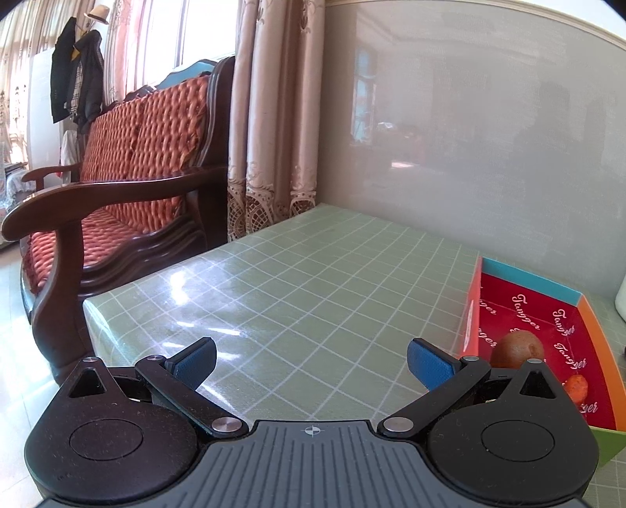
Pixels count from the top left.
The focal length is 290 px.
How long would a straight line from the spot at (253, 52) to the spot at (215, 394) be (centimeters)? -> Approximately 64.1 centimeters.
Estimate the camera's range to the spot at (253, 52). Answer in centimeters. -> It's roughly 49.5 centimeters from the lens.
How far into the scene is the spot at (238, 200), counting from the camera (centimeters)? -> About 63.9 centimeters.
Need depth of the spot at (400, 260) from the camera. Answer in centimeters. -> It's 42.1 centimeters away.
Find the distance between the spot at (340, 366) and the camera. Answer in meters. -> Somewhere near 0.233 meters.
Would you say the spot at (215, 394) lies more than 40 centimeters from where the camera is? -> no
